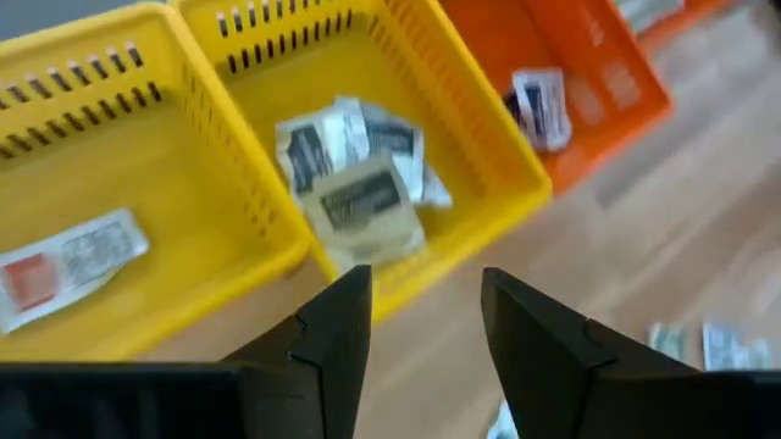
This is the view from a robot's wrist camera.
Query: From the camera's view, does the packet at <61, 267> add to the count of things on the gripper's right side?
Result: No.
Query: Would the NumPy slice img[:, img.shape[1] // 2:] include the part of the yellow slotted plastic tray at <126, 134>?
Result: No.
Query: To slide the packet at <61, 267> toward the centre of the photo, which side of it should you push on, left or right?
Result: Left.
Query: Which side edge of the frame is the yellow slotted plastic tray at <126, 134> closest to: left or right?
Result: Left.
